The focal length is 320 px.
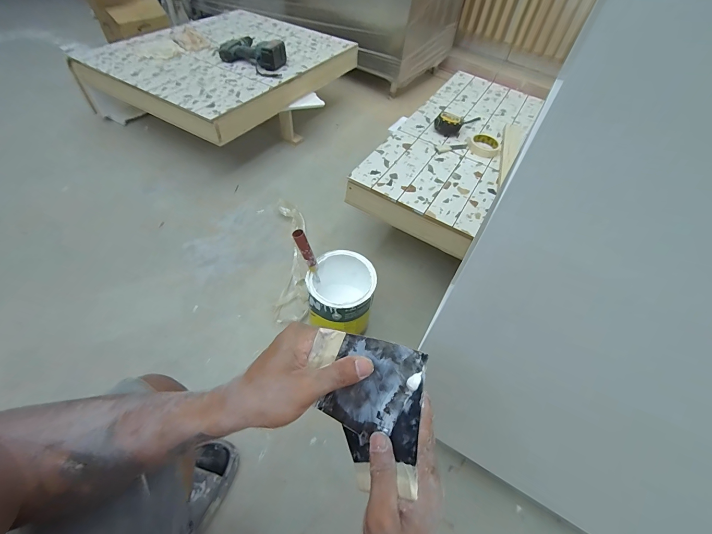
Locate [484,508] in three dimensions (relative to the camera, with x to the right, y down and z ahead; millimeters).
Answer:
(266, 501, 660)

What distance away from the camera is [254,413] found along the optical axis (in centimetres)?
26.0

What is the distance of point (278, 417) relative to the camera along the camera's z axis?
0.26 meters

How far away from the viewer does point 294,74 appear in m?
1.29

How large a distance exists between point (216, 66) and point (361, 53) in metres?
0.75

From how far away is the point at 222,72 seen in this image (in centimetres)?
125.8

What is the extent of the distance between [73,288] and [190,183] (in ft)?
1.76

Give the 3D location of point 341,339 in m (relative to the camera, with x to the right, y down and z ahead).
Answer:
(-0.013, 0.067, 0.293)

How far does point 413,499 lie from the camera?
0.26 meters

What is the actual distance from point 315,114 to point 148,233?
1051 millimetres

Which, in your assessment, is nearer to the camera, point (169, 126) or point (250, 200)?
point (250, 200)

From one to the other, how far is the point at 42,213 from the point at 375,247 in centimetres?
132.3

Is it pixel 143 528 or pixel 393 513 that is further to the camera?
pixel 143 528

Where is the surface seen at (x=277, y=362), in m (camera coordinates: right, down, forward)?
(-0.068, 0.083, 0.275)

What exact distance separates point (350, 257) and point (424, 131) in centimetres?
54.0

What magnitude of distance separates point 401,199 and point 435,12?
1884 mm

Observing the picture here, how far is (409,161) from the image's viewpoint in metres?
0.92

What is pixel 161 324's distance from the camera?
876 mm

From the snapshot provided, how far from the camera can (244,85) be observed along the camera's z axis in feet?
3.91

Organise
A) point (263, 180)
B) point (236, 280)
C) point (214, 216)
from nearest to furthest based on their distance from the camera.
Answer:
point (236, 280) → point (214, 216) → point (263, 180)

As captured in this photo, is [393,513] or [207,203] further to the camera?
[207,203]

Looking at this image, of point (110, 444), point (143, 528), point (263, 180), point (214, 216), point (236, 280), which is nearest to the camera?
point (110, 444)

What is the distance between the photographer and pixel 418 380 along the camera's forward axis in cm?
28.6
